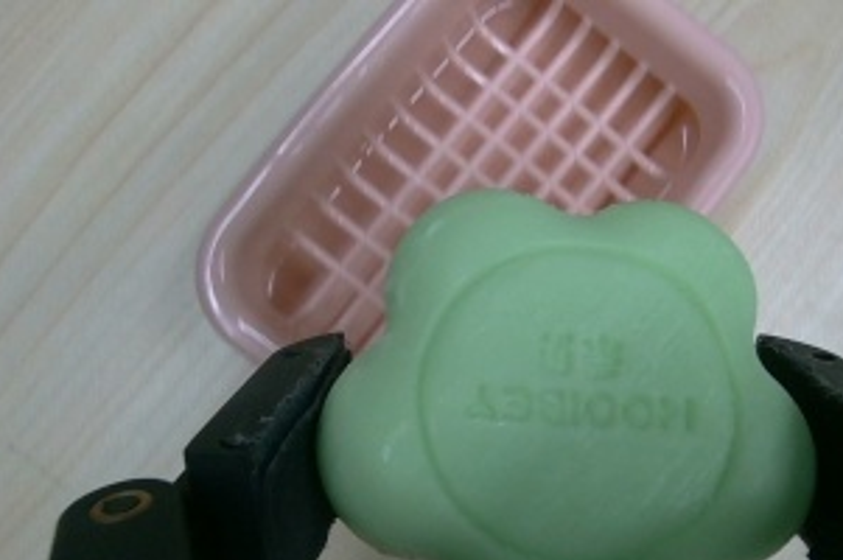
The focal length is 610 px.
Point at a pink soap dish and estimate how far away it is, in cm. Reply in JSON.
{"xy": [575, 102], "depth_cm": 16.1}
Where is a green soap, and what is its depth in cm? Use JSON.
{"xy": [567, 452], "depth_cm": 6.8}
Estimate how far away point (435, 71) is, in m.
0.161
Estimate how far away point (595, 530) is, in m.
0.067
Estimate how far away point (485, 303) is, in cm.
6.8
